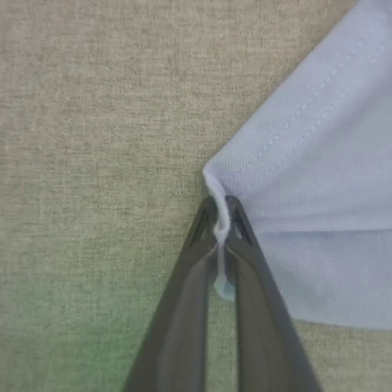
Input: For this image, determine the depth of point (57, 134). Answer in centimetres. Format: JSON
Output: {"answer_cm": 9.5}
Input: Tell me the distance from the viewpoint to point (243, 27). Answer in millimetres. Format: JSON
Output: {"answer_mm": 94}
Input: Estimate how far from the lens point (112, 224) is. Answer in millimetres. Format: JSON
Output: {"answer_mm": 94}
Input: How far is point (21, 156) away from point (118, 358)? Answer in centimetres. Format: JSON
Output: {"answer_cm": 7.8}
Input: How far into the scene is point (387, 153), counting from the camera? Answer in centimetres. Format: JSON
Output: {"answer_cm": 8.9}
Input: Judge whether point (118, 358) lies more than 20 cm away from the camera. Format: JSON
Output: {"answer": false}
